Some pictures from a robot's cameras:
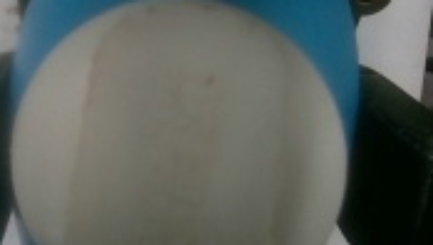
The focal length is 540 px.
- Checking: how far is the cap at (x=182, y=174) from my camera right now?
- Close to 6.7 cm.
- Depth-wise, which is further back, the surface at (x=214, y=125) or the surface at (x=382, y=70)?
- The surface at (x=382, y=70).
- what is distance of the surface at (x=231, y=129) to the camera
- Somewhere near 6.6 cm.
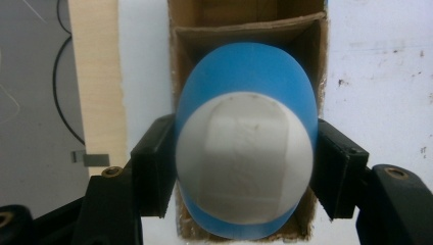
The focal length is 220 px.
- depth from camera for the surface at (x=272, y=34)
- Roughly 15.6 cm.
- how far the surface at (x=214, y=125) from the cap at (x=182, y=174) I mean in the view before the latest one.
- About 0.7 cm, straight-line.
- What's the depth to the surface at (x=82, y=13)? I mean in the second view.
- The camera is 32.5 cm from the surface at (x=82, y=13).
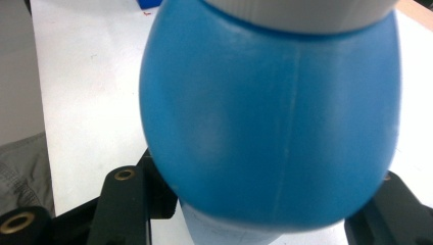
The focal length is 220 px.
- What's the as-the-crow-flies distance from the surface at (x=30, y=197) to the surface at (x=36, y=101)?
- It comes to 94.6 cm.
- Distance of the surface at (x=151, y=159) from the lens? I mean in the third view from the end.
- It's roughly 6.6 cm from the lens.
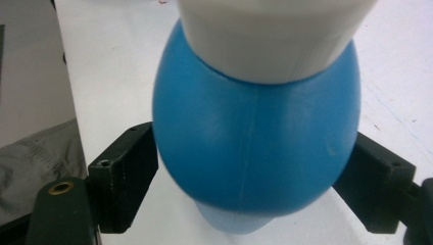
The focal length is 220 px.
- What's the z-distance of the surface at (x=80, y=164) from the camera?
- It's roughly 34.3 cm from the lens.
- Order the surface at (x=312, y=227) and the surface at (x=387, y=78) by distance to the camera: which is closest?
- The surface at (x=312, y=227), by the look of it.
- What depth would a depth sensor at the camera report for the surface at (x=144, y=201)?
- Approximately 19.6 cm.
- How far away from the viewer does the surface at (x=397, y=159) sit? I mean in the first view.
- The depth is 8.4 cm.
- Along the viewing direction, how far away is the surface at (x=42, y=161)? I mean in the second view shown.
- That's 112.4 cm.
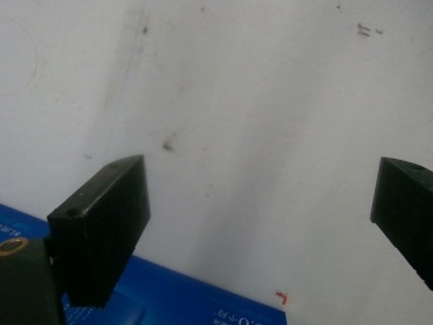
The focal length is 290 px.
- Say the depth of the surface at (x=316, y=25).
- 17.8 cm, roughly.
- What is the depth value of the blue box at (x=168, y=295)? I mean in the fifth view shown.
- 19.1 cm or so.
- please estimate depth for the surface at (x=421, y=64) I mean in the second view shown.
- The camera is 28.1 cm from the surface at (x=421, y=64).
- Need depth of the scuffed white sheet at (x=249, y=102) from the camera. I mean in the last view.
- I'd estimate 19.0 cm.
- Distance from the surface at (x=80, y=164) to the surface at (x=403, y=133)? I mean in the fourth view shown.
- My estimate is 41.9 cm.
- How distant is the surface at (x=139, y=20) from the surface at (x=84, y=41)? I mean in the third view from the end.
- It's about 7.6 cm.
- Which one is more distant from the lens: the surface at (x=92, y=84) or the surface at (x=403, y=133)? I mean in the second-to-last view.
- The surface at (x=92, y=84) is the more distant one.
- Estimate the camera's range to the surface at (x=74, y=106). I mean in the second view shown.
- Looks like 106.7 cm.
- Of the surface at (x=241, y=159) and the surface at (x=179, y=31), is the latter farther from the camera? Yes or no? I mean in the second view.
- Yes
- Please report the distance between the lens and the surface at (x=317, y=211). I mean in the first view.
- About 7.3 cm from the camera.
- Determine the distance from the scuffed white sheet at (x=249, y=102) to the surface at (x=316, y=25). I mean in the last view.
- About 6.2 cm.
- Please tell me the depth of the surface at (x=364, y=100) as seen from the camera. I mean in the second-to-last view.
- Around 23.3 cm.
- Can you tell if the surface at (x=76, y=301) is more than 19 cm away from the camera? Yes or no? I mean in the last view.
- No
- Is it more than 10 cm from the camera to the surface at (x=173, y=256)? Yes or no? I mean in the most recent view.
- Yes
